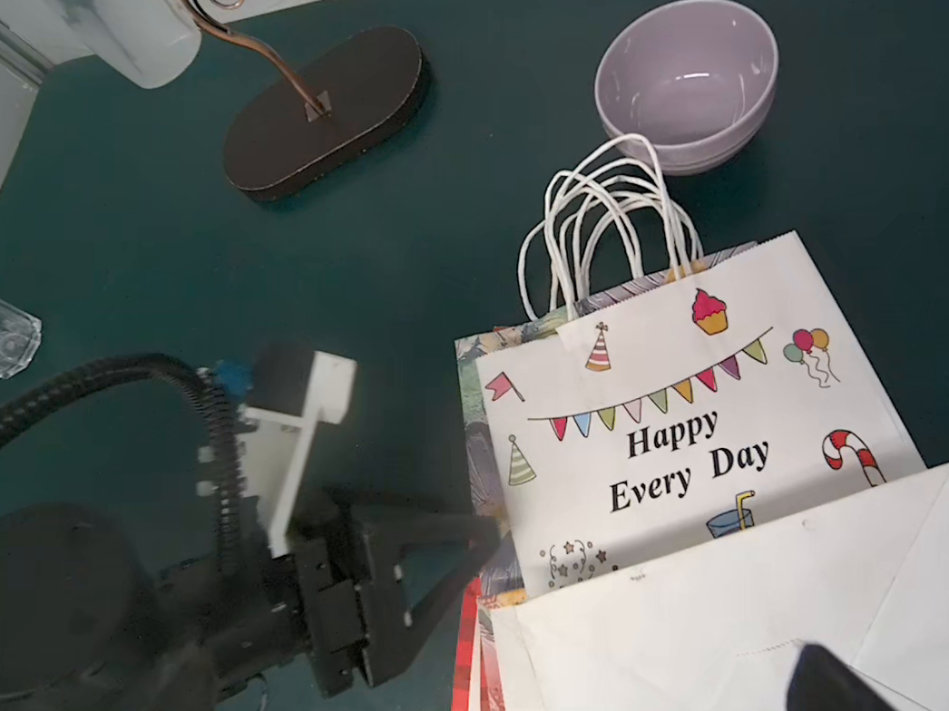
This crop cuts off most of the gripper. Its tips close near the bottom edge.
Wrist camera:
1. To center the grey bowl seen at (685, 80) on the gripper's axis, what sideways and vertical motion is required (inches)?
5 in to the right, 2 in up
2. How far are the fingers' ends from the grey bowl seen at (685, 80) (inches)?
around 17 in
